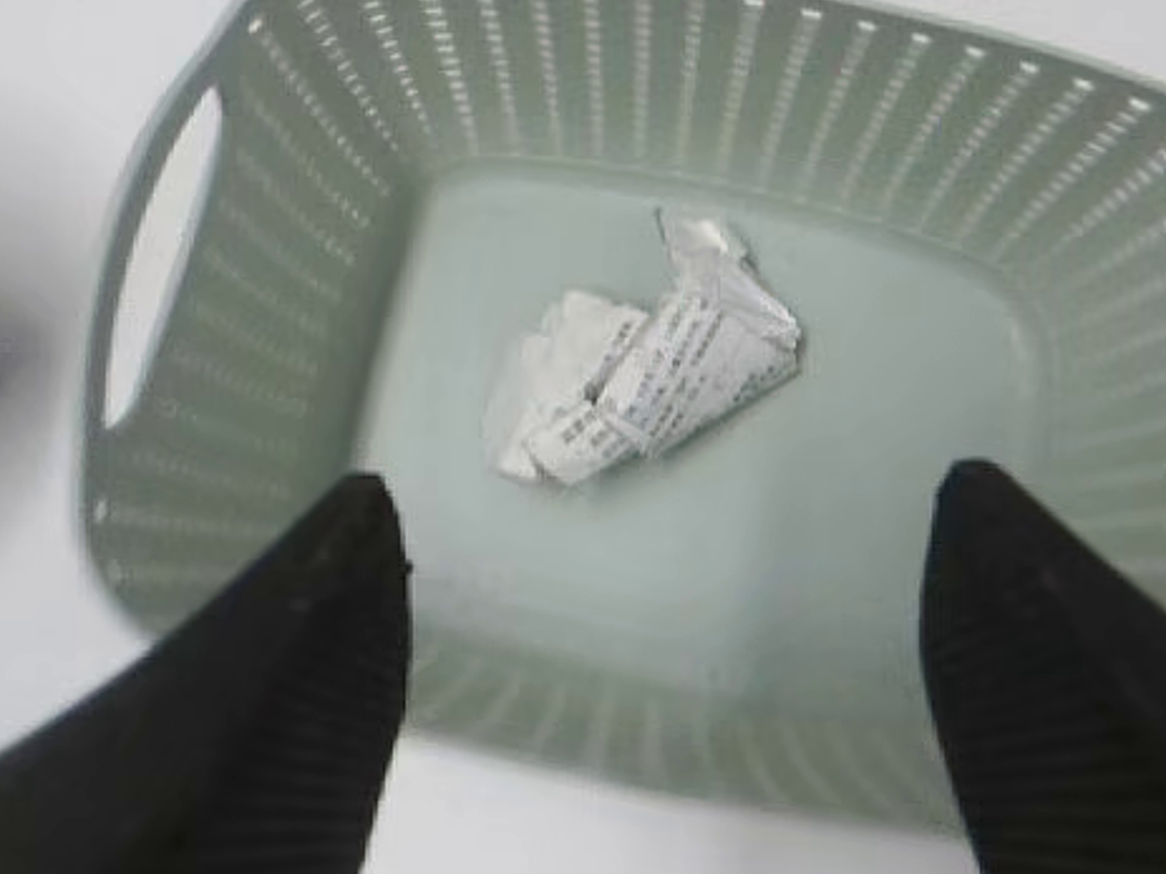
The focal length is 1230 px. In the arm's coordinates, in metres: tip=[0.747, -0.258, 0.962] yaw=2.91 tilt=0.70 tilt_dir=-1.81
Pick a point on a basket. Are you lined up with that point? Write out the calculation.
Basket: pixel (255, 409)
Going straight down, the gripper lands at: (655, 619)
Gap right in the image ≈ -0.083 m
Gap up in the image ≈ 0.043 m
Image right, in the arm's axes = (cos(yaw), sin(yaw)) = (cos(2.91), sin(2.91)) = (-0.973, 0.230)
Image up, in the arm's axes = (-sin(yaw), cos(yaw)) = (-0.230, -0.973)
Move = gap right × image right + gap up × image up = -0.083 × (-0.973, 0.230) + 0.043 × (-0.230, -0.973) = (0.071, -0.061) m
Target = tip + move = (0.747, -0.258) + (0.071, -0.061) = (0.818, -0.319) m
Length of the move = √(0.071² + (-0.061)²) = 0.094 m
Lined up (within 0.02 m)? 0.094 ≥ 0.02, so no
